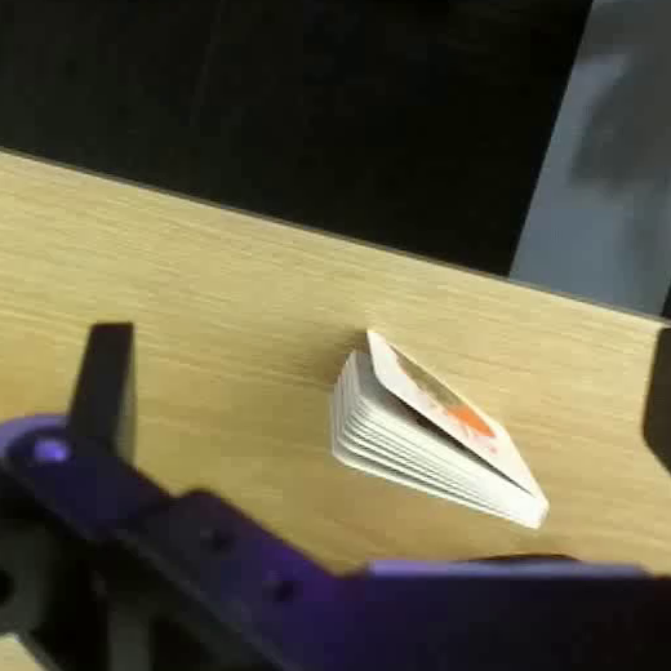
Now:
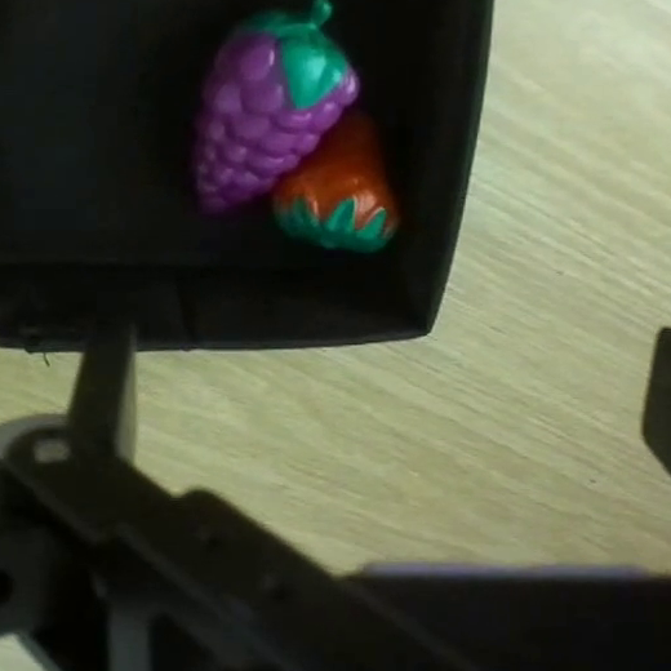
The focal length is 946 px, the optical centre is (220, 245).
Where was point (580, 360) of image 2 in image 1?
out of view
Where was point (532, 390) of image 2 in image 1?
out of view
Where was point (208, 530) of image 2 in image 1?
on the gripper
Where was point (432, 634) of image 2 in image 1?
on the gripper
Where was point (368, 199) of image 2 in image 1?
out of view
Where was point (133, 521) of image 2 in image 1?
on the gripper
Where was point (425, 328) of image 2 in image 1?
out of view
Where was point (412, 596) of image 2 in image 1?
on the gripper
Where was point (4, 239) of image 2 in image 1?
out of view
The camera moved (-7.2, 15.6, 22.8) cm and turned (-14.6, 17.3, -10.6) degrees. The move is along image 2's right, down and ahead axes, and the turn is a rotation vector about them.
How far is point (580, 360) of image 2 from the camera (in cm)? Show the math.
Match in image 1: out of view, so can't triangulate
Depth ≈ 42.0 cm
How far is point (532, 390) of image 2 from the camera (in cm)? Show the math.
Match in image 1: out of view, so can't triangulate
Depth ≈ 42.3 cm
